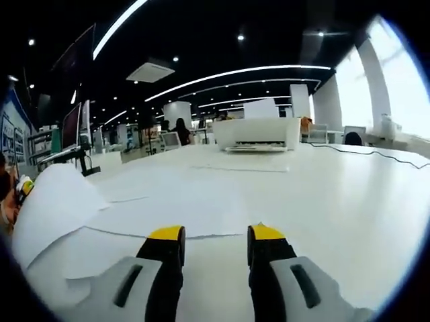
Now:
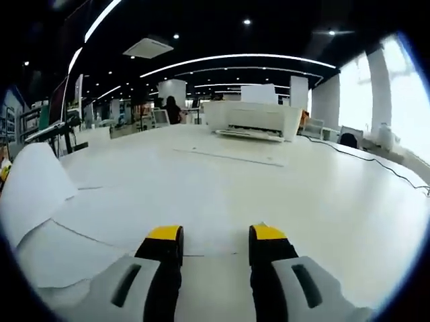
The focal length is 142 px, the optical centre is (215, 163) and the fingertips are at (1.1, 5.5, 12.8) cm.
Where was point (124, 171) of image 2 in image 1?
[147, 187]
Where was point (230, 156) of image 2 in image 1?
[239, 170]
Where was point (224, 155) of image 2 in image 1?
[234, 169]
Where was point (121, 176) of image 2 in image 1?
[146, 191]
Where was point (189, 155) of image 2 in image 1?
[203, 172]
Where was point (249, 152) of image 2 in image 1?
[256, 165]
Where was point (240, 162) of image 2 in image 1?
[248, 173]
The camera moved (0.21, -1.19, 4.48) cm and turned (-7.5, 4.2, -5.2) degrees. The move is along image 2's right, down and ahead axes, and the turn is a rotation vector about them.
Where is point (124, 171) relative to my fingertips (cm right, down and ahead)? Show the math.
Same point in image 1: (147, 187)
Lens distortion: too large to triangulate
Estimated depth ≈ 24.0 cm
Right of the camera ≈ -18.0 cm
Down from the camera ≈ 1.7 cm
Offset = (right, down, depth) - fingertips = (-18.0, 1.7, 24.0) - (1.1, 5.5, 12.8) = (-19.1, -3.8, 11.2) cm
Is that point where the fingertips would close? no
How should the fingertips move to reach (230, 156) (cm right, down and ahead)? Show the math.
Same point in image 1: (239, 170)
Lens distortion: small
Without the rotation = (239, 170) rotated by (7.5, -4.2, 5.2) degrees = (229, 153)
Shift in y = 153 - 156 = -3 px, too small to triangulate
Estimated depth ≈ 33.3 cm
Right of the camera ≈ 3.6 cm
Down from the camera ≈ -1.5 cm
Offset = (right, down, depth) - fingertips = (3.6, -1.5, 33.3) - (1.1, 5.5, 12.8) = (2.5, -7.0, 20.5) cm
Is that point where the fingertips would close? no
